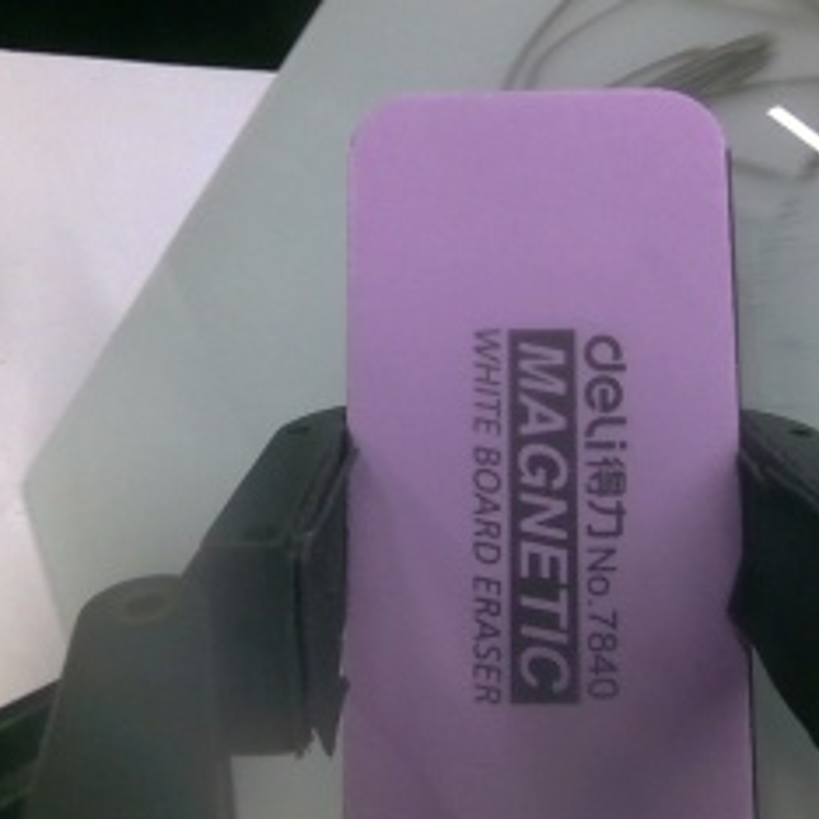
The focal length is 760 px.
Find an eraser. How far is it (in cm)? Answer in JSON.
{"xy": [547, 666], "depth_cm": 8.2}
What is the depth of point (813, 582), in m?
0.072
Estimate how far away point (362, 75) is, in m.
0.173
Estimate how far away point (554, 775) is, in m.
0.082
